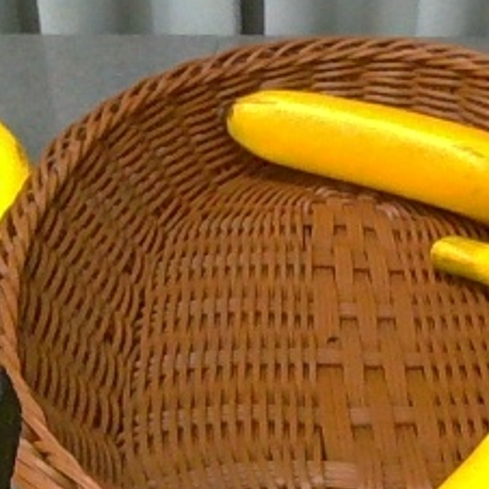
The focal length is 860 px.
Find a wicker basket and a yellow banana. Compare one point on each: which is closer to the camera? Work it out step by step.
Wicker basket: pixel (232, 334), depth ≈ 32.7 cm
Yellow banana: pixel (464, 169), depth ≈ 36.8 cm
Compare the depths: 32.7 < 36.8
Closer to the camera: wicker basket
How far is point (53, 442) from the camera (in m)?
0.21
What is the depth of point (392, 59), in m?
0.43
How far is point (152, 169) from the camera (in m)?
0.39
